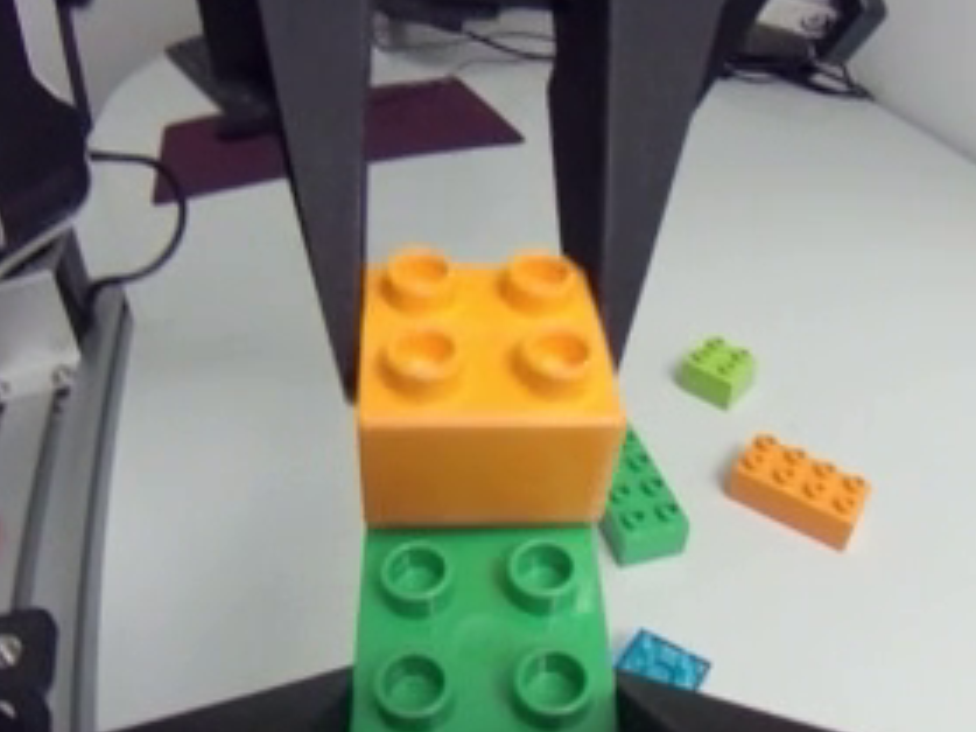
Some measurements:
Question: how wide would u say the orange brick located at column 484, row 369 is
Use millimeters.
Answer: about 30 millimeters

Question: How far away from the viewer does the orange brick located at column 484, row 369 sit, in millimeters?
Answer: about 96 millimeters

